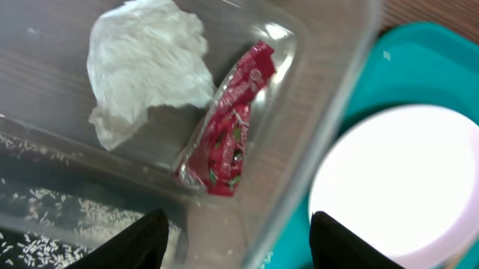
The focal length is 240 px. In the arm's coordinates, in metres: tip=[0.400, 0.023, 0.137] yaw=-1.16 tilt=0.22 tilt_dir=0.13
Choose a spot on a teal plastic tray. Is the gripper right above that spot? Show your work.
Teal plastic tray: at (421, 71)
Going straight down, the gripper lands at: (230, 139)
Gap right in the image ≈ 0.179 m
Gap up in the image ≈ 0.062 m
Image right, in the arm's axes = (cos(yaw), sin(yaw)) = (cos(-1.16), sin(-1.16)) = (0.399, -0.917)
Image up, in the arm's axes = (-sin(yaw), cos(yaw)) = (0.917, 0.399)
Move = gap right × image right + gap up × image up = 0.179 × (0.399, -0.917) + 0.062 × (0.917, 0.399) = (0.128, -0.139) m
Goal = tip + move = (0.400, 0.023) + (0.128, -0.139) = (0.528, -0.116) m
Length of the move = √(0.128² + (-0.139)²) = 0.189 m
Lined up (within 0.02 m)? 0.189 ≥ 0.02, so no
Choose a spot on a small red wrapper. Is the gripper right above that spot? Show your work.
Small red wrapper: at (208, 165)
Going straight down, the gripper lands at: (230, 139)
Gap right in the image ≈ -0.019 m
Gap up in the image ≈ -0.021 m
Image right, in the arm's axes = (cos(yaw), sin(yaw)) = (cos(-1.16), sin(-1.16)) = (0.399, -0.917)
Image up, in the arm's axes = (-sin(yaw), cos(yaw)) = (0.917, 0.399)
Move = gap right × image right + gap up × image up = -0.019 × (0.399, -0.917) + (-0.021) × (0.917, 0.399) = (-0.027, 0.009) m
Goal = tip + move = (0.400, 0.023) + (-0.027, 0.009) = (0.373, 0.032) m
Length of the move = √((-0.027)² + 0.009²) = 0.028 m
Lined up (within 0.02 m)? 0.028 ≥ 0.02, so no
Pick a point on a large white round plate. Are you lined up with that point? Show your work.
Large white round plate: at (394, 187)
Going straight down, the gripper lands at: (230, 139)
Gap right in the image ≈ 0.172 m
Gap up in the image ≈ -0.056 m
Image right, in the arm's axes = (cos(yaw), sin(yaw)) = (cos(-1.16), sin(-1.16)) = (0.399, -0.917)
Image up, in the arm's axes = (-sin(yaw), cos(yaw)) = (0.917, 0.399)
Move = gap right × image right + gap up × image up = 0.172 × (0.399, -0.917) + (-0.056) × (0.917, 0.399) = (0.017, -0.180) m
Goal = tip + move = (0.400, 0.023) + (0.017, -0.180) = (0.417, -0.157) m
Length of the move = √(0.017² + (-0.180)²) = 0.181 m
Lined up (within 0.02 m)? 0.181 ≥ 0.02, so no
